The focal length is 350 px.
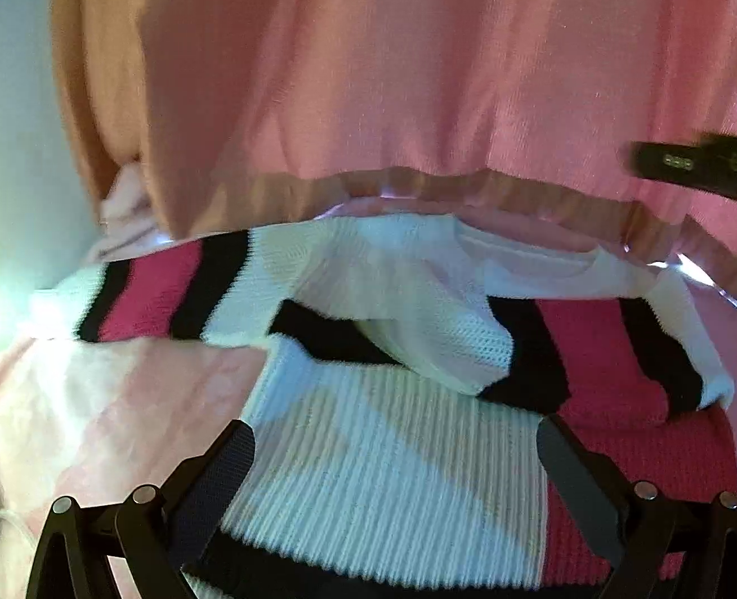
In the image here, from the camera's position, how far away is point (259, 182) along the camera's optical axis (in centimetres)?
36.1

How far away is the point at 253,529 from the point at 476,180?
0.392 meters

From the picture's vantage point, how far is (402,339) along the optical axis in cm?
28.6

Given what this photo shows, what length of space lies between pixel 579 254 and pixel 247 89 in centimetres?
42.3

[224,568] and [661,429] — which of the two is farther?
[661,429]

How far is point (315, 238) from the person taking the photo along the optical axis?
1.224 feet

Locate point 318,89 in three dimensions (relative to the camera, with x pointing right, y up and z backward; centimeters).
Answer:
(-5.0, 20.0, -28.7)

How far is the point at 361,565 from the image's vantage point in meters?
0.159

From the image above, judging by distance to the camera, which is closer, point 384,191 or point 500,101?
point 500,101

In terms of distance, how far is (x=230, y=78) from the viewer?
0.863ft

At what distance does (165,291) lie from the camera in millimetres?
323

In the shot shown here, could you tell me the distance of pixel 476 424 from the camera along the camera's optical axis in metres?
0.231

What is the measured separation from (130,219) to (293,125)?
9.41 inches

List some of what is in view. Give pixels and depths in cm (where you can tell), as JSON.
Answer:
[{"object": "small knit sweater", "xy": [394, 493], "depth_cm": 19.3}, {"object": "pale wall", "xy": [0, 149]}, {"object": "tan hem", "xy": [450, 185], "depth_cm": 37.9}]

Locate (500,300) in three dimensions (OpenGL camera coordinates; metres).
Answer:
(0.124, 0.000, -0.313)

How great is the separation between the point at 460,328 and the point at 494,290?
2.45 inches

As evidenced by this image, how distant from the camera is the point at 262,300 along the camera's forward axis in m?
0.314

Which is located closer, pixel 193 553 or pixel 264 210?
pixel 193 553
